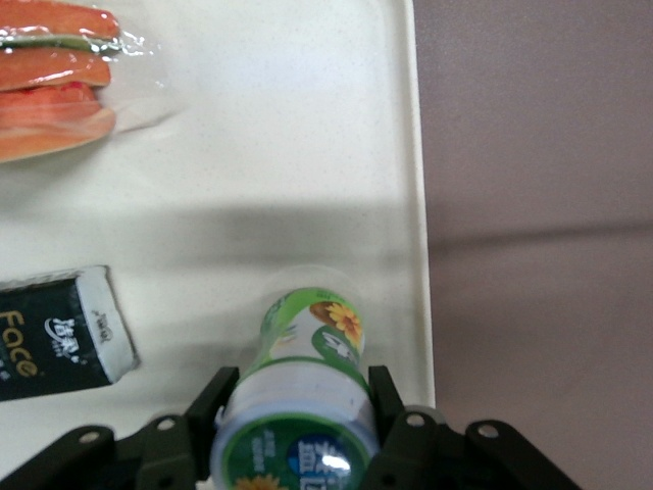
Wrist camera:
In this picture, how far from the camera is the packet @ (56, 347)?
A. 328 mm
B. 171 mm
B. 171 mm
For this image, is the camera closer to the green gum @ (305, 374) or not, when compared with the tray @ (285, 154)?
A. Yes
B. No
A. Yes
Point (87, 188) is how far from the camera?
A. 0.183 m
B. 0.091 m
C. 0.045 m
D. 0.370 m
A. 0.183 m
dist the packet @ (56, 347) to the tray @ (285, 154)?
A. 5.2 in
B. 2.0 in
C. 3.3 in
A. 5.2 in
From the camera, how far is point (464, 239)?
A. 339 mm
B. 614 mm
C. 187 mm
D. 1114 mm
C. 187 mm
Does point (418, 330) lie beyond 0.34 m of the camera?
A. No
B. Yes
A. No
